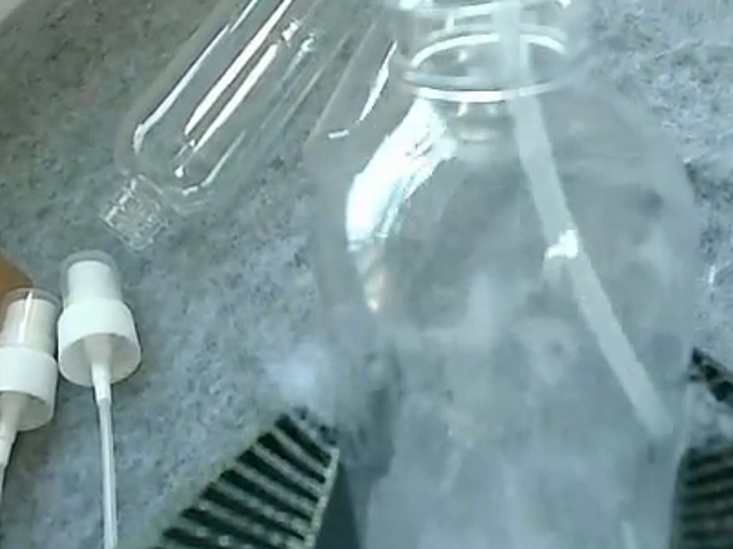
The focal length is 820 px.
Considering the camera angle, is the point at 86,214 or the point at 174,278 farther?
the point at 86,214

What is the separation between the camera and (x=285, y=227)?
0.266m

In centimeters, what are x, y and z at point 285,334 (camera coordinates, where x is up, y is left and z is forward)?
(-1.7, 2.3, 24.3)

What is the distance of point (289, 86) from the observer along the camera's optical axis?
0.998 feet

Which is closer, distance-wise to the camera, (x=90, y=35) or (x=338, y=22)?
(x=338, y=22)

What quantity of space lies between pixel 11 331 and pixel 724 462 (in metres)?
0.231

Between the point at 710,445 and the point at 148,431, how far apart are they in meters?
0.184

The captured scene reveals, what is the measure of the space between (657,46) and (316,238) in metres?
0.119

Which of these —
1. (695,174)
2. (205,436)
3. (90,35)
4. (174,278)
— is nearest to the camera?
(695,174)

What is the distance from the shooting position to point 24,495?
0.828 feet

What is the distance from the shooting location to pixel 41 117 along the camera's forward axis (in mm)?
363

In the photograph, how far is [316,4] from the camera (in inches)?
12.78

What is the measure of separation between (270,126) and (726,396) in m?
0.223

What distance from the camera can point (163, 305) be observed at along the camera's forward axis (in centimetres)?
27.1

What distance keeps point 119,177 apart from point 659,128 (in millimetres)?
197

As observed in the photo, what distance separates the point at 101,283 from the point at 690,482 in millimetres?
214

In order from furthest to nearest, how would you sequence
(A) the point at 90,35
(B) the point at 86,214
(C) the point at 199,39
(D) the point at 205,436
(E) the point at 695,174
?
(A) the point at 90,35 → (C) the point at 199,39 → (B) the point at 86,214 → (D) the point at 205,436 → (E) the point at 695,174

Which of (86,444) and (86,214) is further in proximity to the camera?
(86,214)

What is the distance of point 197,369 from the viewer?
250mm

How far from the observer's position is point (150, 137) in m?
0.322

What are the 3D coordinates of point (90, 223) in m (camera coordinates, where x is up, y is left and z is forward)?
(0.019, 0.100, 0.309)

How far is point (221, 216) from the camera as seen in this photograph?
28.2 centimetres

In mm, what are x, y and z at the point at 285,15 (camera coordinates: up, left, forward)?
(104, 32, 330)
